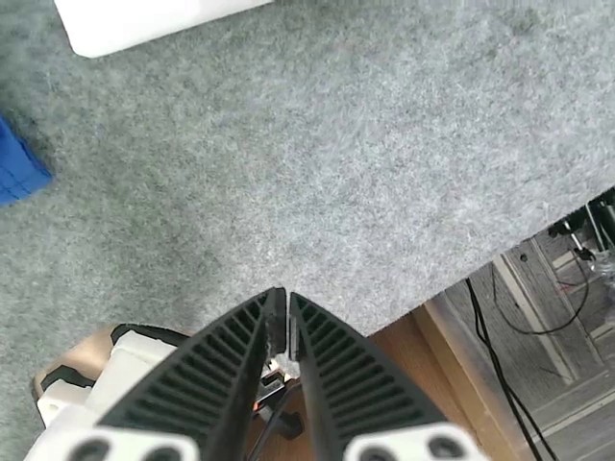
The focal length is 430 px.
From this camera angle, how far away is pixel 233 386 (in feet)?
0.307

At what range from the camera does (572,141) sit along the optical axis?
23.1cm

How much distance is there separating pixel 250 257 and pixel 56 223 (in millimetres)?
102

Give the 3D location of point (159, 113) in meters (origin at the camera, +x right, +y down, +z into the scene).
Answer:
(-0.077, -0.057, 0.211)

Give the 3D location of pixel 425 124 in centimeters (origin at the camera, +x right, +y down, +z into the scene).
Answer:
(5.6, -5.5, 22.2)

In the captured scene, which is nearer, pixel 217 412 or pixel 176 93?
pixel 217 412

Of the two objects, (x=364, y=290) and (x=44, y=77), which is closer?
(x=44, y=77)

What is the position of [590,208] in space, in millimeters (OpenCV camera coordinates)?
(590, -48, 937)

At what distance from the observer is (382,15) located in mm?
204

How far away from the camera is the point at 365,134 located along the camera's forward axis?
8.74 inches

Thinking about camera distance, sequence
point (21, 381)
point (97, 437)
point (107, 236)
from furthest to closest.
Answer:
point (21, 381), point (107, 236), point (97, 437)

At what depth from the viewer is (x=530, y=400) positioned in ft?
4.088

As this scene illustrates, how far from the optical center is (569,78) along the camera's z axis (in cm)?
21.9

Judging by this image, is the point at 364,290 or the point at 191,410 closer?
the point at 191,410

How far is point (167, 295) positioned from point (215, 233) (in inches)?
1.82

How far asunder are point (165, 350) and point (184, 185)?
96 millimetres

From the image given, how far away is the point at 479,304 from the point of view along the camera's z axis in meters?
1.120

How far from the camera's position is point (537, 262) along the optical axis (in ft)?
3.521

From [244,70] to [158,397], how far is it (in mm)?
164

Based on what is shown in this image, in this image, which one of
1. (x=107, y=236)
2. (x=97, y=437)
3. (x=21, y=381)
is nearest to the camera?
(x=97, y=437)

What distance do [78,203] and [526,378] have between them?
129.3cm

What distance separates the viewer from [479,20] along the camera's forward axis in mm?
207

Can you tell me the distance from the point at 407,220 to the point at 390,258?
2.4 centimetres
